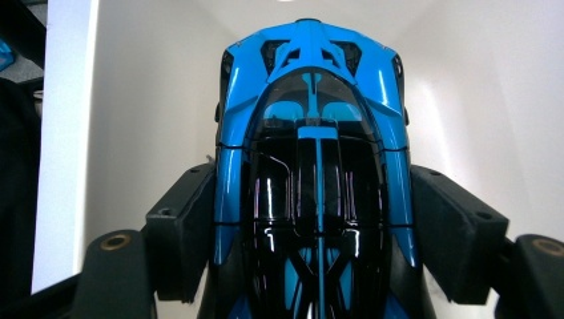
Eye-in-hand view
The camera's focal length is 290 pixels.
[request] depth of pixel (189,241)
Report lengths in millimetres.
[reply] About 70 mm.
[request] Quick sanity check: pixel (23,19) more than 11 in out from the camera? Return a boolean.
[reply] True
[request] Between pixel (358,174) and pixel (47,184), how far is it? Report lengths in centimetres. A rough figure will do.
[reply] About 27 cm.
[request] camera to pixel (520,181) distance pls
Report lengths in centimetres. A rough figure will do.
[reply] About 20 cm.
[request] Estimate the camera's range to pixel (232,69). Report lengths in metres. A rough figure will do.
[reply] About 0.09 m.
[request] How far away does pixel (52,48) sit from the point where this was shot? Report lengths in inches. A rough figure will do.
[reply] About 10 in.
